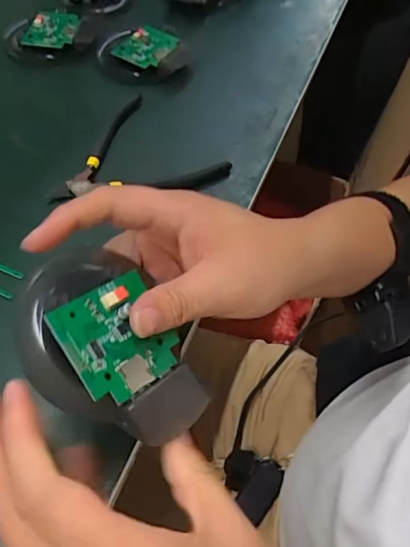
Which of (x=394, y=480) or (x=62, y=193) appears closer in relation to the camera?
(x=394, y=480)

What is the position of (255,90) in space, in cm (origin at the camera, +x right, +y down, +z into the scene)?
(4.8, -18.4, 48.9)

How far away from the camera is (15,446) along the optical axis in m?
0.17

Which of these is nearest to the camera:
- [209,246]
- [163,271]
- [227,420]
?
[209,246]

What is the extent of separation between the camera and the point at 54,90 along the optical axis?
0.44 m

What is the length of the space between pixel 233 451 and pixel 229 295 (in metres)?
0.31

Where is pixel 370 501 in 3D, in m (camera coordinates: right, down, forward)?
(0.095, 0.135, 0.290)

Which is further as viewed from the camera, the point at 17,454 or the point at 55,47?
the point at 55,47

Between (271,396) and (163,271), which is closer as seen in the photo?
(163,271)

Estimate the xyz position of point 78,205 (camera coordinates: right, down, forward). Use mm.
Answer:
(-63, -33, 224)

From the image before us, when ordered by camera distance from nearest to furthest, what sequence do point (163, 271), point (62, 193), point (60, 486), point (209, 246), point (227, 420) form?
point (60, 486), point (209, 246), point (163, 271), point (62, 193), point (227, 420)

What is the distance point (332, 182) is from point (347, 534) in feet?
2.73

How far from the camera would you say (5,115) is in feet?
1.32

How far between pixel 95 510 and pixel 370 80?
940 millimetres

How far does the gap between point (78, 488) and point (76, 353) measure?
0.197 ft

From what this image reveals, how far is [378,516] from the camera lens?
0.28m

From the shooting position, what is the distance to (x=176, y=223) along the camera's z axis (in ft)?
0.80

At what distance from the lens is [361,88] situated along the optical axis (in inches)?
36.37

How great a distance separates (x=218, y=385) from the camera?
0.53m

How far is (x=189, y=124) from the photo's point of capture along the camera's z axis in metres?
0.45

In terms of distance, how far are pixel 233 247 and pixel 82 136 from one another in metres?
0.24

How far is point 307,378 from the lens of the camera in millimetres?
517

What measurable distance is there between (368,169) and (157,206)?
76.5 centimetres
